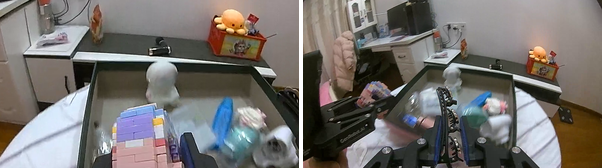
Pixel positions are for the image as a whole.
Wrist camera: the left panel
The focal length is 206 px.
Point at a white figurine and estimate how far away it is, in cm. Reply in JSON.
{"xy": [162, 81], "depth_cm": 28.9}
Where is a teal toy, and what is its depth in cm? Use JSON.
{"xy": [242, 138], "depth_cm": 21.5}
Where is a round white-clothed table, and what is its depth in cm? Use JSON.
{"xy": [31, 160], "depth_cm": 21.4}
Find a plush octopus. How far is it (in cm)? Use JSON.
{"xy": [234, 21], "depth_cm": 106.9}
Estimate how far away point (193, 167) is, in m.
0.09
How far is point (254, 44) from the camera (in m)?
1.14
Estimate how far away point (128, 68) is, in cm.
31.7
